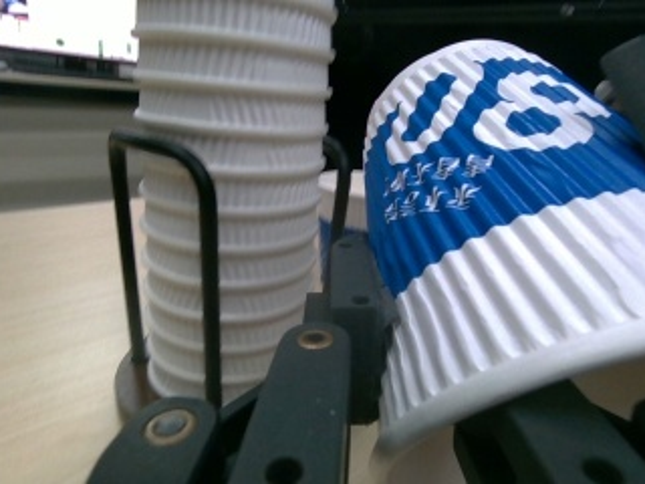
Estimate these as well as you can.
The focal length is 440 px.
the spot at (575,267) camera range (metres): 0.061
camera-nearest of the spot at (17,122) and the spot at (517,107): spot at (517,107)
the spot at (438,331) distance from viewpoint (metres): 0.071
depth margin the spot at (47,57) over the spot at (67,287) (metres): 1.351
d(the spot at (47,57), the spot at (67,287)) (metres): 1.749
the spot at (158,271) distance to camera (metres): 0.178
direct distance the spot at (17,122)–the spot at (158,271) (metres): 1.511
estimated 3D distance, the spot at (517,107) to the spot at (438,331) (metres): 0.050
